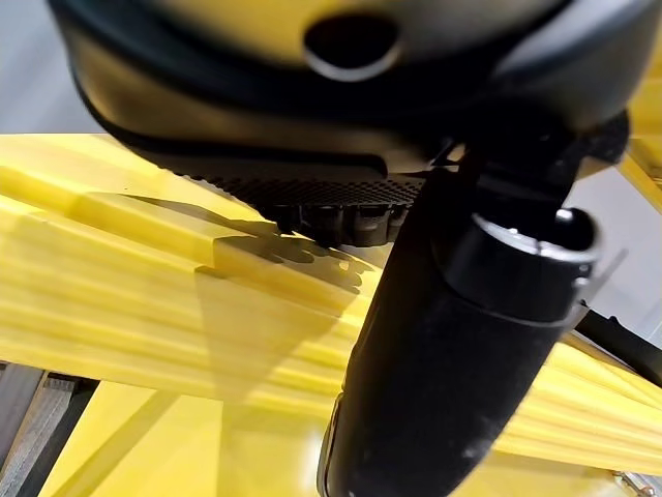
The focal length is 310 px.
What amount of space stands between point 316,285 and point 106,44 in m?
0.072

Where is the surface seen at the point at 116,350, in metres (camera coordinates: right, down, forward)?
(-0.068, 0.027, 0.093)

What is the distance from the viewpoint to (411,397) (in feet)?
0.223

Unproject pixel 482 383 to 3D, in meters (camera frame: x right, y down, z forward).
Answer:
(0.028, 0.025, 0.064)

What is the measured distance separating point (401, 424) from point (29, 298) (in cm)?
10.3

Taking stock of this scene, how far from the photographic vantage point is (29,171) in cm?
9.4

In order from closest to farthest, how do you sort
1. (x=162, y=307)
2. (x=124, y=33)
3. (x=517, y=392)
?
(x=124, y=33) < (x=517, y=392) < (x=162, y=307)

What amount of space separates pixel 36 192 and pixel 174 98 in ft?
0.243

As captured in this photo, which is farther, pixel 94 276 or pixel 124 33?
pixel 94 276

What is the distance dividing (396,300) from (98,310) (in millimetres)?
85

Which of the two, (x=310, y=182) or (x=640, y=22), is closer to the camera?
(x=640, y=22)

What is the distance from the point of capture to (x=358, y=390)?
0.076m

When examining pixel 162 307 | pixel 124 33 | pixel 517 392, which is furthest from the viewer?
pixel 162 307

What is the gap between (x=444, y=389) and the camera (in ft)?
0.215

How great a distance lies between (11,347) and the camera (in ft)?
0.277

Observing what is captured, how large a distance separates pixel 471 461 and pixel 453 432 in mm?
10

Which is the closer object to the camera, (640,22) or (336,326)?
(640,22)

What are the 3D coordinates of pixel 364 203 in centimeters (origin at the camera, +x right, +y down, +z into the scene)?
(0.5, -1.6, 8.8)

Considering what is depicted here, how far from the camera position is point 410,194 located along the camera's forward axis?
80 millimetres

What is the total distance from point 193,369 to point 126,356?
0.064 feet

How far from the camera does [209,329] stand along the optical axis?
9.6cm

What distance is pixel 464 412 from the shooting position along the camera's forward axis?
0.219 ft

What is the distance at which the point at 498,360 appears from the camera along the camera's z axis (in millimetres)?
61
